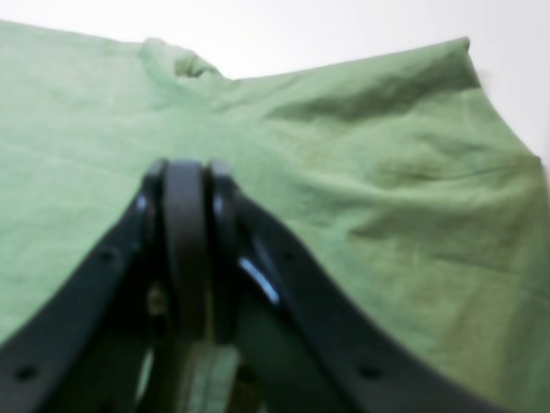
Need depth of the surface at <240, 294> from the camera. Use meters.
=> Approx. 0.094m
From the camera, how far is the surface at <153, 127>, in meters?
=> Approx. 0.275m
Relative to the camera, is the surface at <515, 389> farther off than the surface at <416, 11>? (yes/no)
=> No
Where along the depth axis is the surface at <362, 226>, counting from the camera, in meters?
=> Approx. 0.236m
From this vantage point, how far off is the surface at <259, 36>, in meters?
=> Approx. 0.304m
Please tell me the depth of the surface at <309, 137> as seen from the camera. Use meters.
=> Approx. 0.263m
